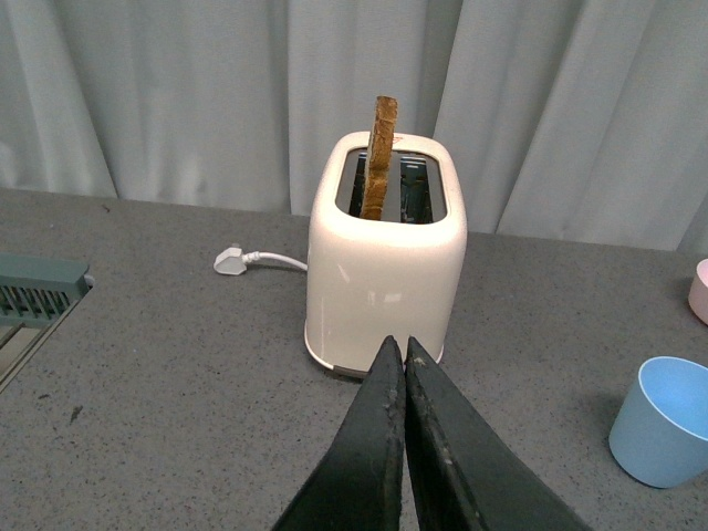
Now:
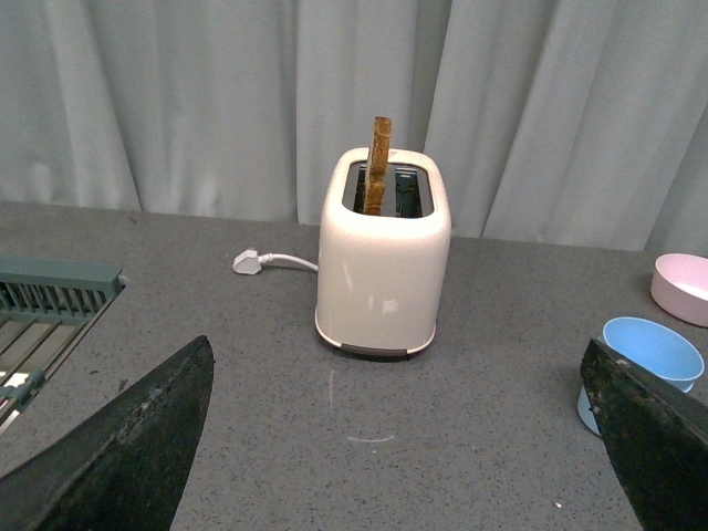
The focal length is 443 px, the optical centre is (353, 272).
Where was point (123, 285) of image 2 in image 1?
[90, 286]
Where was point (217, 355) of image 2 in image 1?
[190, 376]
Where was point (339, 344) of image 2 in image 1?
[330, 366]
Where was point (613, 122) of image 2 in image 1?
[654, 104]
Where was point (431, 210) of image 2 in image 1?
[444, 213]
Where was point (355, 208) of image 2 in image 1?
[352, 206]
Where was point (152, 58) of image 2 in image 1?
[121, 22]
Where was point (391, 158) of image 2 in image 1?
[395, 145]
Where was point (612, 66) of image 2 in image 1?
[659, 37]
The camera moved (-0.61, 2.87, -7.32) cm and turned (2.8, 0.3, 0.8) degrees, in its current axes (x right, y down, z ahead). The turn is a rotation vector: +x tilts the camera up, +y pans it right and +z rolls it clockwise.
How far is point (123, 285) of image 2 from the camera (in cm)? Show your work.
Same point in image 1: (90, 286)
Lens distortion: small
Corrected for the turn = (90, 286) rotated by (-2.8, -0.3, -0.8) degrees = (86, 312)
Shift in x = 86 − 123 = -37 px
Pixels from centre = 86 − 353 = -267 px
Depth = (focal length × move right − pixels from centre × move ahead) ÷ shift = (443 × (-0.61) − (-267) × (-7.32)) ÷ (-37) = (-270.23 − 1954.44) ÷ (-37) = -2224.67 ÷ (-37) = 60.1 cm
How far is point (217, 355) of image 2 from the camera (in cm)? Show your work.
Same point in image 1: (190, 376)
Lens distortion: small
Corrected for the turn = (190, 376) rotated by (-2.8, -0.3, -0.8) degrees = (187, 402)
Shift in y = 402 − 355 = 47 px
Pixels from centre = 402 − 272 = 130 px
Depth = (focal length × move down − pixels from centre × move ahead) ÷ shift = (443 × 2.87 − 130 × (-7.32)) ÷ 47 = (1271.41 − (-951.6)) ÷ 47 = 2223.01 ÷ 47 = 47.3 cm
